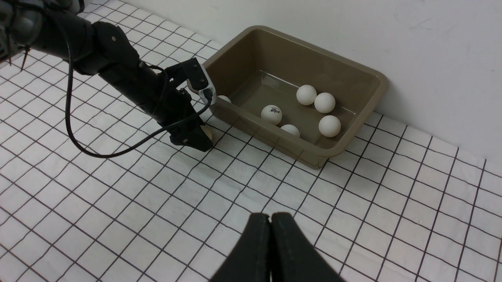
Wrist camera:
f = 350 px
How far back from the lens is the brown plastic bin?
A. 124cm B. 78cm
B
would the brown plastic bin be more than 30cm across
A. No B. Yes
A
